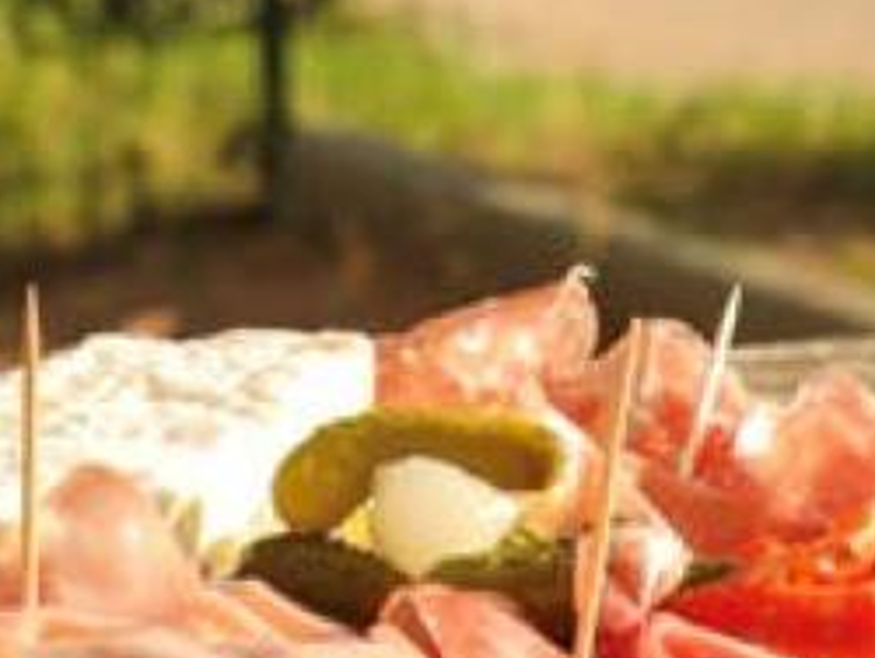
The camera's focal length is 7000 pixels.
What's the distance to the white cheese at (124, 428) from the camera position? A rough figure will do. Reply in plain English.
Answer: Its depth is about 1.13 m.
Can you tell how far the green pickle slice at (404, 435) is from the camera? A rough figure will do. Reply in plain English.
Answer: Somewhere near 1.10 m.
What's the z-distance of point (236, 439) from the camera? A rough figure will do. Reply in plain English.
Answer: Roughly 1.12 m.
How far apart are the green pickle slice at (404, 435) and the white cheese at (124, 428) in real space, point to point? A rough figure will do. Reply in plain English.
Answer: It's about 0.05 m.
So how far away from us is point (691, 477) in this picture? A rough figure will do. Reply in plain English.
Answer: Roughly 1.16 m from the viewpoint.
